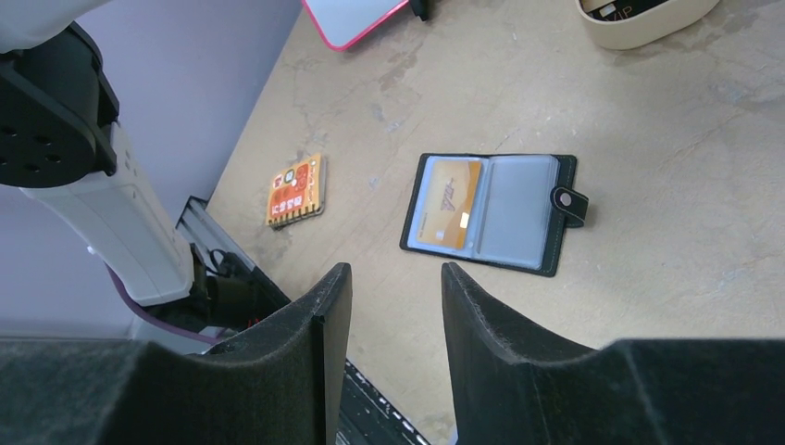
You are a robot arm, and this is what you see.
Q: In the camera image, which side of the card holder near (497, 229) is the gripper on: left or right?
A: Left.
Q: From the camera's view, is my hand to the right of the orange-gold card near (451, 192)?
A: Nope.
